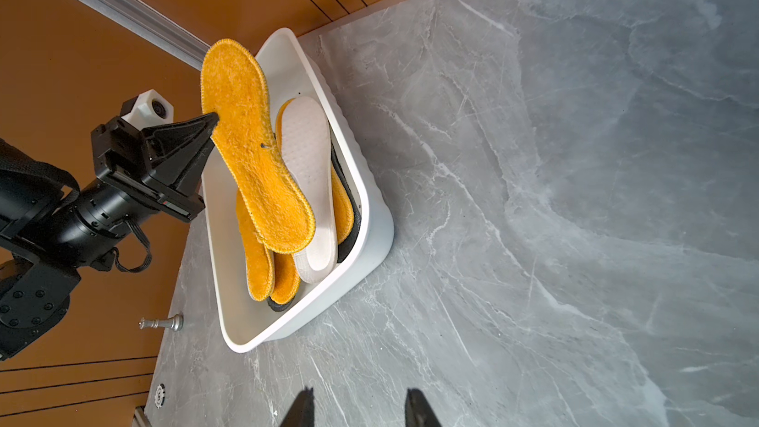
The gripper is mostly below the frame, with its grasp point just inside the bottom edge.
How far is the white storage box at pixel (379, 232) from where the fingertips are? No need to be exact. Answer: 0.20 meters, roughly.
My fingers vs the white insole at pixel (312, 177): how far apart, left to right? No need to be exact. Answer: About 0.06 meters to the left.
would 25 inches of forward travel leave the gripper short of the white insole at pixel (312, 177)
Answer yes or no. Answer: No
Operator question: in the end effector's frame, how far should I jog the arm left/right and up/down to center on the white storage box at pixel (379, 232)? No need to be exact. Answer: You'd move 0.02 meters to the right and 0.04 meters down.
